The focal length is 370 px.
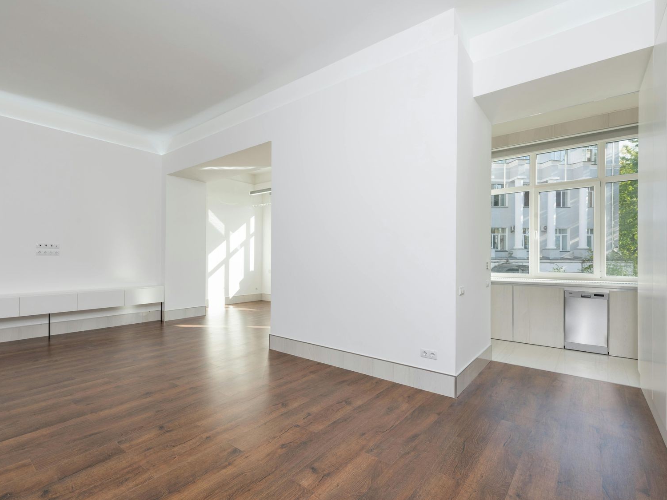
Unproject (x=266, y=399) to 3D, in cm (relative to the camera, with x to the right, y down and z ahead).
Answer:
(-54, 118, 284)

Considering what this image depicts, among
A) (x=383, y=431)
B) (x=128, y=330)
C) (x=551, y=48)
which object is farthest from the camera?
(x=128, y=330)

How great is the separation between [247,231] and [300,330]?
18.0ft

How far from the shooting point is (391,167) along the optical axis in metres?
3.43

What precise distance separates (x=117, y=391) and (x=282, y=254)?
2.18m

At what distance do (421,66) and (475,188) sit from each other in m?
1.20

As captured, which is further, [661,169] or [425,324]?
[425,324]

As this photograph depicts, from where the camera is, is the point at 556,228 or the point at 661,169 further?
the point at 556,228

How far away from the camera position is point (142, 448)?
203cm

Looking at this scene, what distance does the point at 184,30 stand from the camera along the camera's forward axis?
3.36 m

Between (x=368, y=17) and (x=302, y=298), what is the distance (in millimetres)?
2788

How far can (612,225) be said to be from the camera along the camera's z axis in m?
5.23

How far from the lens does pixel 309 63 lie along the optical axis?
403 centimetres

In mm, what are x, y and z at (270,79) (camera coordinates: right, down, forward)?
(-779, -2050, 4352)

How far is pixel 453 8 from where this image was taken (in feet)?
10.6

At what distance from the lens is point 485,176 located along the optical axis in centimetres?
391

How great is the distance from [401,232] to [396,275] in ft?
1.29

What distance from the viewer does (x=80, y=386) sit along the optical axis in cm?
298

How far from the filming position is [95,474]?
1763 mm

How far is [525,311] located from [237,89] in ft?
15.5

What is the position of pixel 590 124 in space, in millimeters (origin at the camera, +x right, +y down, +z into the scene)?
(3293, -1633, 5135)

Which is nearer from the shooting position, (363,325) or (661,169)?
(661,169)

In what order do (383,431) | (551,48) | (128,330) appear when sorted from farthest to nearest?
(128,330), (551,48), (383,431)
